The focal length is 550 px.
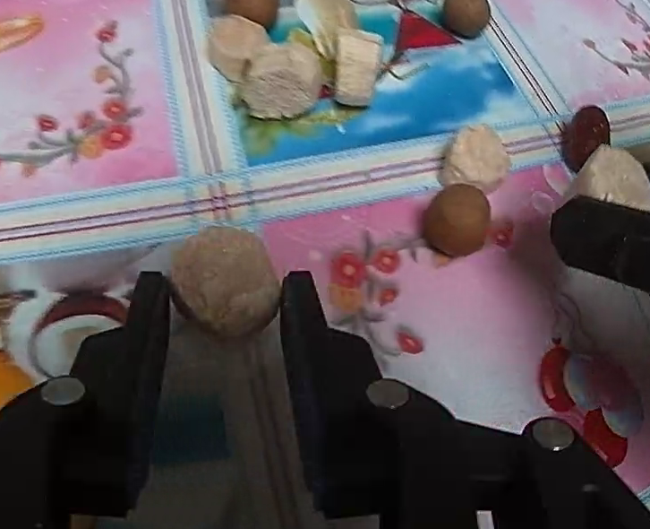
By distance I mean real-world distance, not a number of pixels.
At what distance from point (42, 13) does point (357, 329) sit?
0.19m

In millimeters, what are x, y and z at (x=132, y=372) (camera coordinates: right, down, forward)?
(-31, 19, 87)

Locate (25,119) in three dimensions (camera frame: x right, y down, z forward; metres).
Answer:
(-0.113, -0.052, 0.181)

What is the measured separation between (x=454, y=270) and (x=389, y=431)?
103 mm

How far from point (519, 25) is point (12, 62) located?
23.8 centimetres

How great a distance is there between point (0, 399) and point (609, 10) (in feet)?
1.11

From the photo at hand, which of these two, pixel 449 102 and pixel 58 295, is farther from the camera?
pixel 449 102

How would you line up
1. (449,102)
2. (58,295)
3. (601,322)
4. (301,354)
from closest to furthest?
(301,354) < (58,295) < (601,322) < (449,102)

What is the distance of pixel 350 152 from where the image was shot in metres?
0.19

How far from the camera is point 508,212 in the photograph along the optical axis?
190 millimetres

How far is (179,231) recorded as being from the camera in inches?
6.68

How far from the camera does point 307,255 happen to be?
0.17 m

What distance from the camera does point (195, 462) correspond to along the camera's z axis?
5.48 inches

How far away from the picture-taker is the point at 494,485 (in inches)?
3.06

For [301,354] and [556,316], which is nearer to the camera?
[301,354]

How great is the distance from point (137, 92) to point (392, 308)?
12.3 centimetres

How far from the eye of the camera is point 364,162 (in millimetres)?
192

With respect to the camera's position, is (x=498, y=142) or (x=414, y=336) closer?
(x=414, y=336)

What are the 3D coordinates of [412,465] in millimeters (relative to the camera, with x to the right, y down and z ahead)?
(13, 28, 73)

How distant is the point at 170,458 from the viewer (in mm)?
139

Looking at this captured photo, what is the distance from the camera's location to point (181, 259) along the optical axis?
119 mm

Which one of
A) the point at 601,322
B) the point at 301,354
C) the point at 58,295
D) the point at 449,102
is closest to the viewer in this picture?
the point at 301,354

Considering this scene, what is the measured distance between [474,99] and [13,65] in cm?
19.4
